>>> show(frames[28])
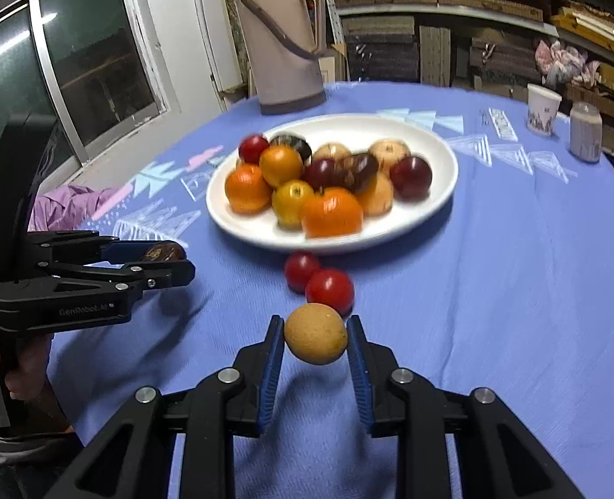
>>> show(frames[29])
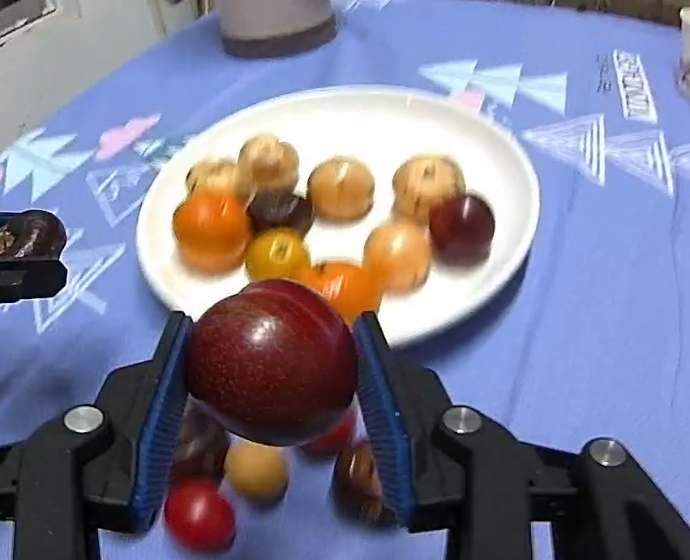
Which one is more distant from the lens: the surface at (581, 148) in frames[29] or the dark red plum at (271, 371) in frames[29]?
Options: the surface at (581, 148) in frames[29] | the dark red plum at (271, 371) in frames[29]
the surface at (581, 148) in frames[29]
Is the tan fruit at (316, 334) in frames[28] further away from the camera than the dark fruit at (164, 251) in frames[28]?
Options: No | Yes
No
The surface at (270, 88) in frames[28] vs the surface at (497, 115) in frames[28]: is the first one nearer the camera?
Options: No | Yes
No
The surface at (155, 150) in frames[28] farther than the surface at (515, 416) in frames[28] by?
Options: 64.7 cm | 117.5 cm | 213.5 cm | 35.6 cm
117.5 cm
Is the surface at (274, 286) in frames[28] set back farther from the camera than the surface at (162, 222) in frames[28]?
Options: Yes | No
No
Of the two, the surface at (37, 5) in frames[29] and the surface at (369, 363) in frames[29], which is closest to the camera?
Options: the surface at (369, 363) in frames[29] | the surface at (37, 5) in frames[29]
the surface at (369, 363) in frames[29]
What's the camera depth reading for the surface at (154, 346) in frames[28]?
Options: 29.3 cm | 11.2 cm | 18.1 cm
18.1 cm
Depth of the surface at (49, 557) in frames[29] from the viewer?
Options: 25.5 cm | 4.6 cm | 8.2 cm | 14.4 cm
4.6 cm
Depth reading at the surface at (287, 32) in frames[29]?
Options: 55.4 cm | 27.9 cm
55.4 cm
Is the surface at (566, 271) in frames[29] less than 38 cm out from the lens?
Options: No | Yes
Yes
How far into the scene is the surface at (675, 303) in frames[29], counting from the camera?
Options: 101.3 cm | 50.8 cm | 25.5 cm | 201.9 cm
25.5 cm
